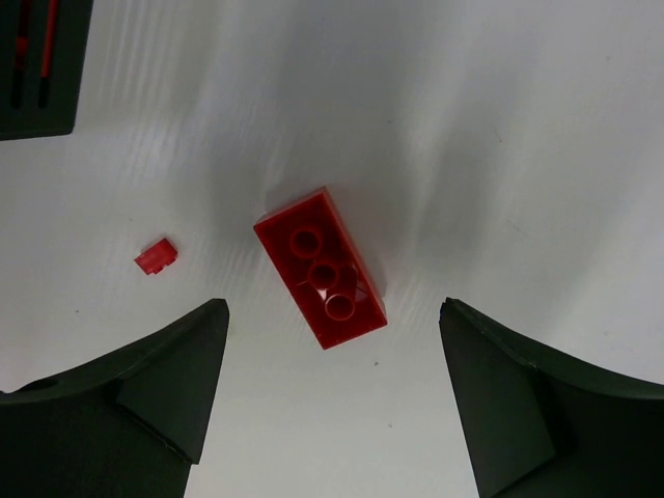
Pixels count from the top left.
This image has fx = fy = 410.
**Question:** If the gripper were directly over the long red lego at [305, 238] but should be over the tiny red brick at [156, 258], which way should it shift to correct the error, right or left?
A) left B) right
**Answer:** A

**Question:** If something struck the tiny red brick at [156, 258] on its left as seen in the photo, would the tiny red brick at [156, 258] move toward the edge or the middle of the frame?
A) the middle B) the edge
**Answer:** A

